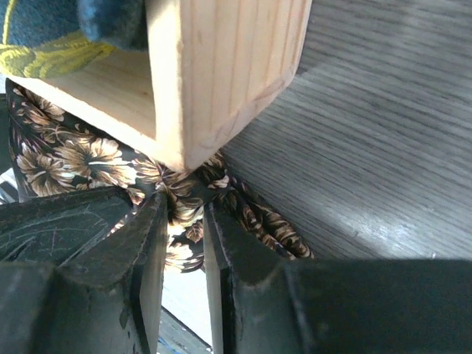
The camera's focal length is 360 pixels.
Input: The fabric at (69, 157) sideways from the fingers: how far (inches)? Reply in plain English.
Output: 1.7 inches to the left or so.
